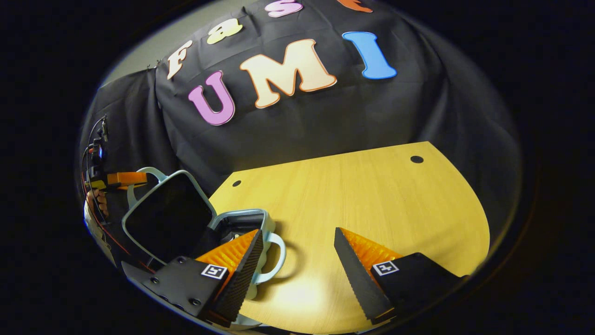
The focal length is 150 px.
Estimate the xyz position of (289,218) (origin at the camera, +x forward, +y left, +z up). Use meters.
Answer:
(0.458, 0.025, -0.173)

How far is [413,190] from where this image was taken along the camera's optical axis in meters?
0.367

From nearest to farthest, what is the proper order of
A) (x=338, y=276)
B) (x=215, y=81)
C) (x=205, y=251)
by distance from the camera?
(x=338, y=276) → (x=205, y=251) → (x=215, y=81)

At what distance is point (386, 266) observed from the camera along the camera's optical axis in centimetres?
6.2

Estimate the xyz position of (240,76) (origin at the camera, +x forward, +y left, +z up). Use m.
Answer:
(0.550, 0.285, 0.536)

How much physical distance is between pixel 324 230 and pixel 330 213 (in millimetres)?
65

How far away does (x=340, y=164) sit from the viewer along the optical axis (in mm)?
638

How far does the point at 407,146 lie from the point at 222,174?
115.5cm

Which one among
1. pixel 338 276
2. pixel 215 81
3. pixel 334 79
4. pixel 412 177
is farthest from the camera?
pixel 215 81

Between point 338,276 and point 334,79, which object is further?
point 334,79

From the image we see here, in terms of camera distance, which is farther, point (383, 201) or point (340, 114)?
point (340, 114)

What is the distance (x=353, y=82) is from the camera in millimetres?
495

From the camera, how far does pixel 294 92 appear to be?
578 millimetres

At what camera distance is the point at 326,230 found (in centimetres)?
37.7

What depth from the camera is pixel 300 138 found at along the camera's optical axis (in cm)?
71.4

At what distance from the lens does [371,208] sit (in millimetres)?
387

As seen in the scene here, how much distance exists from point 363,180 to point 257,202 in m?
0.424

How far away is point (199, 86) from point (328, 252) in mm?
1070

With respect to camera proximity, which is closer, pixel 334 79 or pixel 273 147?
pixel 334 79

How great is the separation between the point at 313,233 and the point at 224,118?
0.755m

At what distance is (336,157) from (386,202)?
383mm

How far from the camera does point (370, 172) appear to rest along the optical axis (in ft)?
1.722

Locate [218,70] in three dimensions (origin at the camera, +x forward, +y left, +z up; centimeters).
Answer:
(52.9, 42.8, 61.7)
